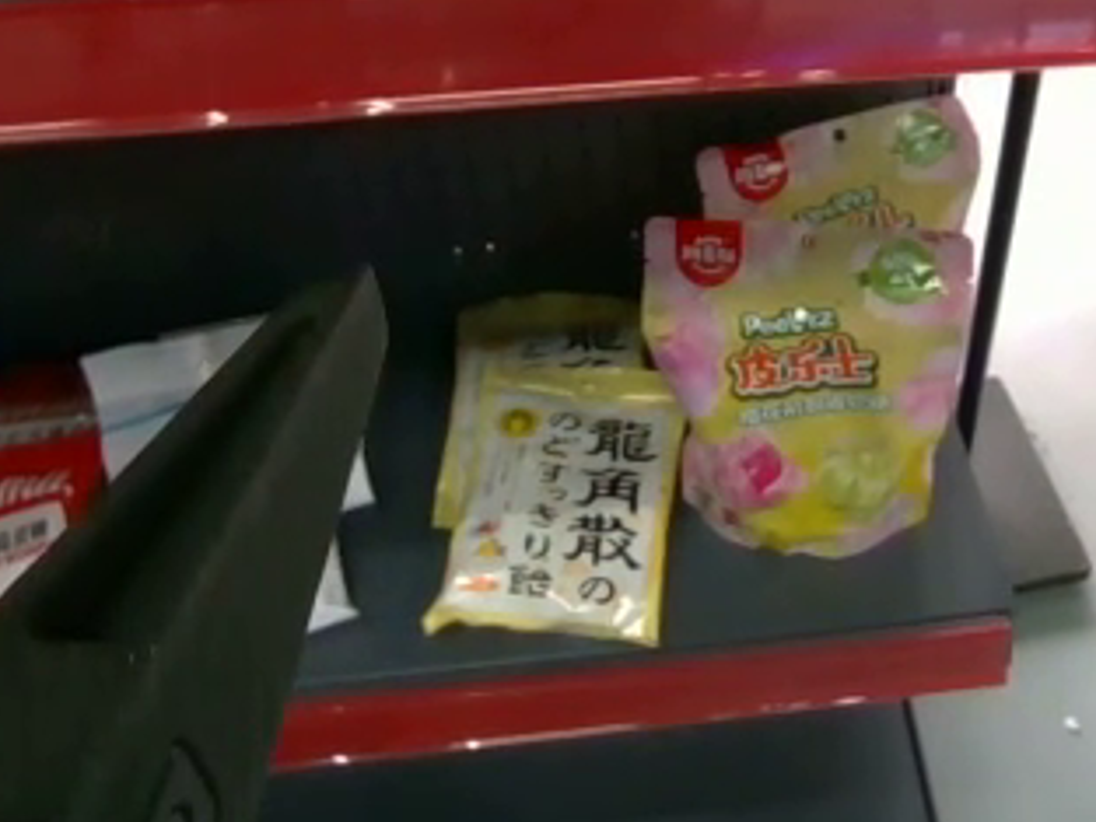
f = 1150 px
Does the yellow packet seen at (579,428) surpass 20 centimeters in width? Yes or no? No.
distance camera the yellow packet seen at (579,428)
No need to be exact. 74 centimeters.
